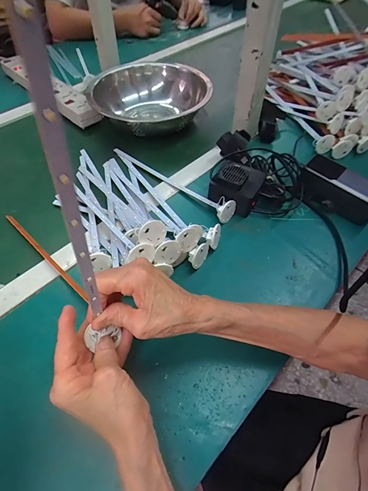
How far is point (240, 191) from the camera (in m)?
0.457
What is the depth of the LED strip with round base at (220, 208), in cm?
52.2
